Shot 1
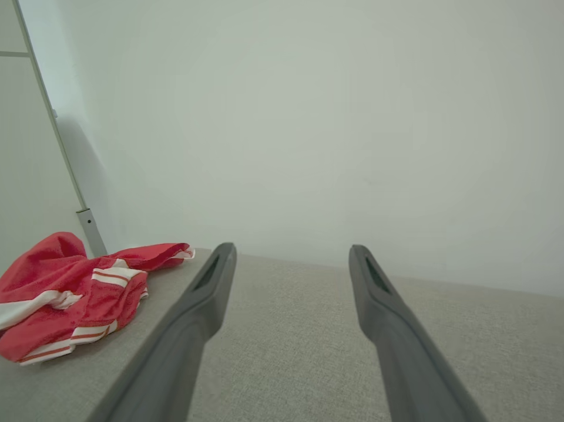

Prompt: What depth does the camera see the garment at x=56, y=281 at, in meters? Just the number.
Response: 0.358

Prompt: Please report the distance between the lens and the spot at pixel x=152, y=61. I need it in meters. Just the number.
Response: 0.842

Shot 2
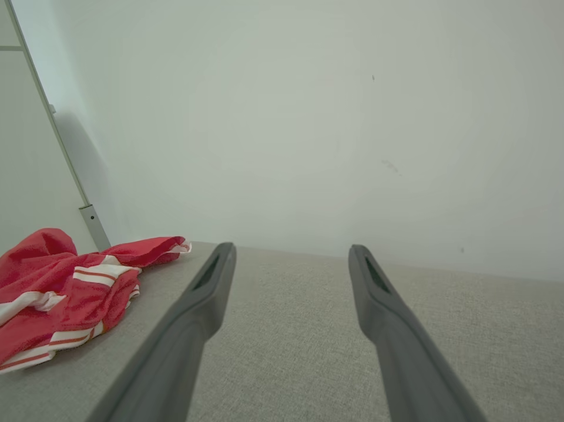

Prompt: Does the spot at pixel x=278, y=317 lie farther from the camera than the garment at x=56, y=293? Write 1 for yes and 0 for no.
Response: 0

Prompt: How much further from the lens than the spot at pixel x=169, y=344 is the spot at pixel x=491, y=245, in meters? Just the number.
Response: 0.439

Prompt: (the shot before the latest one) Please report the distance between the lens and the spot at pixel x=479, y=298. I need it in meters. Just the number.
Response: 0.307

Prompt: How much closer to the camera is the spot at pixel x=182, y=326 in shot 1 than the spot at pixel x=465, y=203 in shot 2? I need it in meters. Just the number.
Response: 0.433

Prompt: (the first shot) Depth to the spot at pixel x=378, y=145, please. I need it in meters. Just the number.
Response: 0.597

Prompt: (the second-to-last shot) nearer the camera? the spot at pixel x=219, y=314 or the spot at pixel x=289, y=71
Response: spot at pixel x=219, y=314

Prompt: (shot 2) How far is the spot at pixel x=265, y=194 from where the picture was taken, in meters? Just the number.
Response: 0.755

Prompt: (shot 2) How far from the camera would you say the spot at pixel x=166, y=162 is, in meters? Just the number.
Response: 0.922

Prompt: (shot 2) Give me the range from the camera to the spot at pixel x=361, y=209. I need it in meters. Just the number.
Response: 0.625

